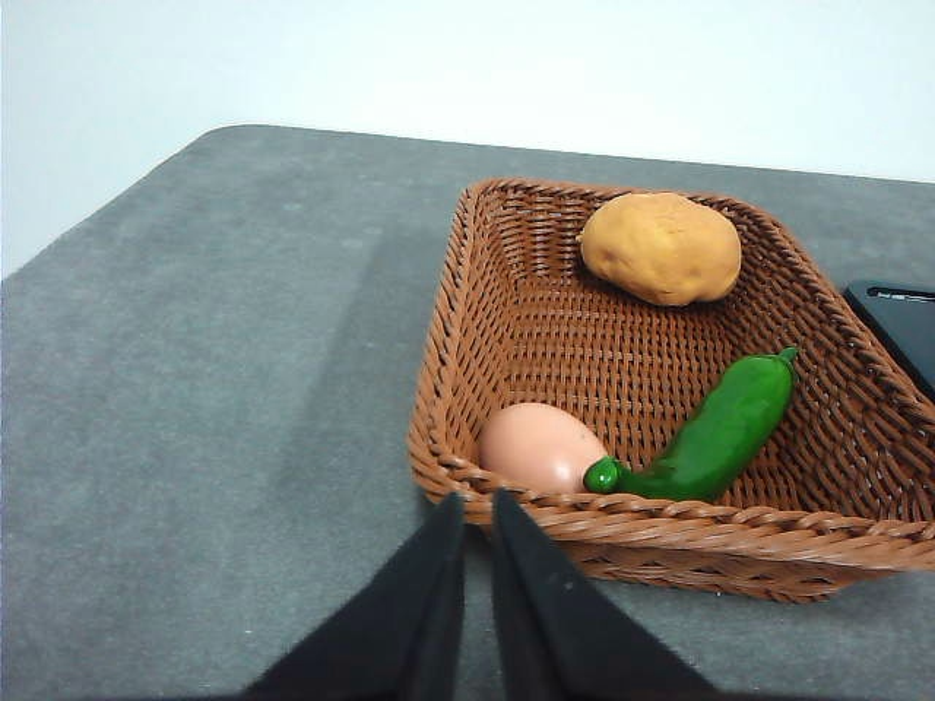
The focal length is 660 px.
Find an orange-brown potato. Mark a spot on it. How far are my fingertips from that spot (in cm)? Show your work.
Where the fingertips would meet: at (483, 510), depth ≈ 12.3 cm
Orange-brown potato: at (661, 247), depth ≈ 37.2 cm
Forward = object depth - fingertip depth = 37.2 - 12.3 = 24.9 cm
Right of the fingertips ≈ 10.1 cm
Down from the fingertips ≈ -8.8 cm
Total distance = sqrt(forward^2 + right^2 + down^2) = sqrt(24.9^2 + 10.1^2 + (-8.8)^2) = 28.3 cm
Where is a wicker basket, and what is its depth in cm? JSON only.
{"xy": [468, 292], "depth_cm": 30.9}
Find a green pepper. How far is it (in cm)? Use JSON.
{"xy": [716, 428], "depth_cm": 27.4}
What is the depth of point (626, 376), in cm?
34.8
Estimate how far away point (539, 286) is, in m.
0.42
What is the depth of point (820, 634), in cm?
24.0
